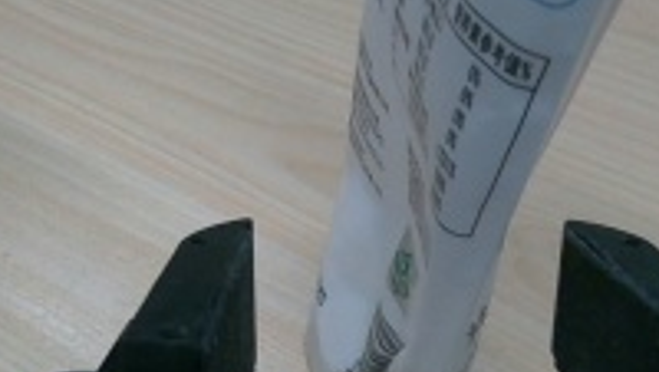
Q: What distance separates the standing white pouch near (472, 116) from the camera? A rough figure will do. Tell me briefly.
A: From the lens, the standing white pouch near (472, 116) is about 0.08m away.
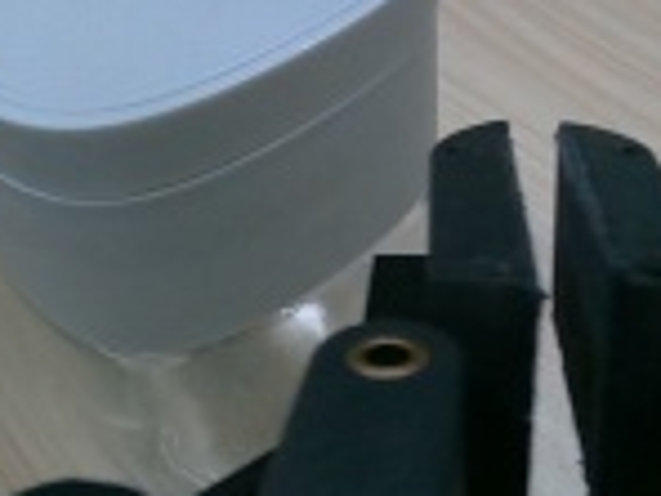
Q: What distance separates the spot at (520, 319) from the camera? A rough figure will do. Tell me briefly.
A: From the lens, the spot at (520, 319) is about 0.07m away.
